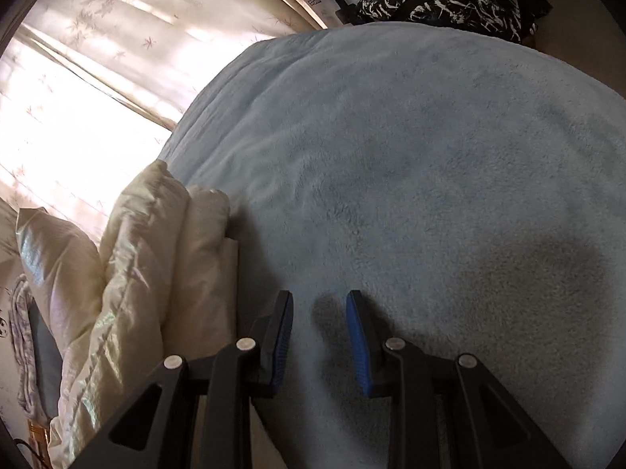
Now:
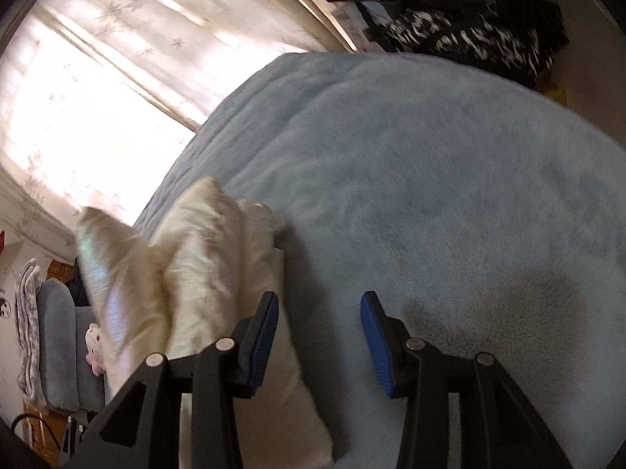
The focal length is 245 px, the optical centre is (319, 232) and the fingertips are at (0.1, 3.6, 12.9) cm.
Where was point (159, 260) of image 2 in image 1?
[105, 255]
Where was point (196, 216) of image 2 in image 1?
[132, 201]
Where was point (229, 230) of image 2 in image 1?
[164, 214]
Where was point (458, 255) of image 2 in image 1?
[435, 227]
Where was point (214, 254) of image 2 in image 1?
[140, 239]
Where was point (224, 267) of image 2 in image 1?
[148, 253]
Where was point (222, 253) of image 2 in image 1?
[149, 239]
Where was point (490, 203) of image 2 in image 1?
[476, 153]
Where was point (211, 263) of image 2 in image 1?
[133, 249]
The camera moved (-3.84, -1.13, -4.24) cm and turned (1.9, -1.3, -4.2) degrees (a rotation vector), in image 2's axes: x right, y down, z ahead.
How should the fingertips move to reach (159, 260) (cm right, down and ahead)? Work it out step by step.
Same point in image 1: (105, 255)
Lens distortion: too large to triangulate
Estimated depth ≈ 18.3 cm
Right of the camera ≈ -14.2 cm
Down from the camera ≈ 2.5 cm
From the fingertips = (right, down, depth) - fingertips = (-14.2, 2.5, 18.3) - (0.1, 3.6, 12.9) = (-14.3, -1.1, 5.4) cm
Between the fingers? no
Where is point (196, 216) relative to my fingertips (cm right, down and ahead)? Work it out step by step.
Same point in image 1: (132, 201)
Lens distortion: too large to triangulate
Estimated depth ≈ 19.4 cm
Right of the camera ≈ -10.7 cm
Down from the camera ≈ -1.4 cm
From the fingertips = (right, down, depth) - fingertips = (-10.7, -1.4, 19.4) - (0.1, 3.6, 12.9) = (-10.8, -5.0, 6.5) cm
Between the fingers? no
